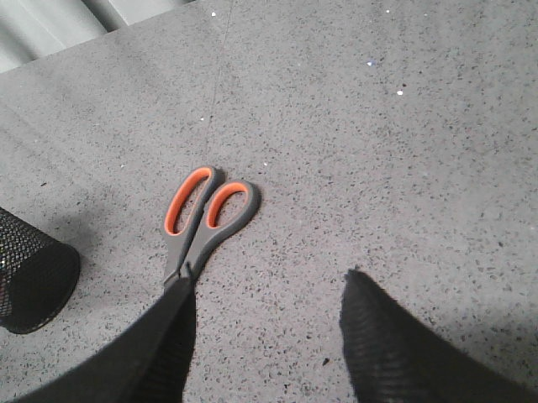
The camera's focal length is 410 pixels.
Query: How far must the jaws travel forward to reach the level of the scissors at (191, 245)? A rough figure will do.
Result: Approximately 18 centimeters.
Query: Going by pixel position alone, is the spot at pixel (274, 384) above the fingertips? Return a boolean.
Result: False.
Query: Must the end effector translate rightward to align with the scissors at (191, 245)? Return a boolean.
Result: False
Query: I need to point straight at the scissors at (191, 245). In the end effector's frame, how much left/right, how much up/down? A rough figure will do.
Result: Left 6 centimeters / down 8 centimeters.
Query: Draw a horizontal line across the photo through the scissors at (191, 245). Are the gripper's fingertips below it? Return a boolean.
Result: True.
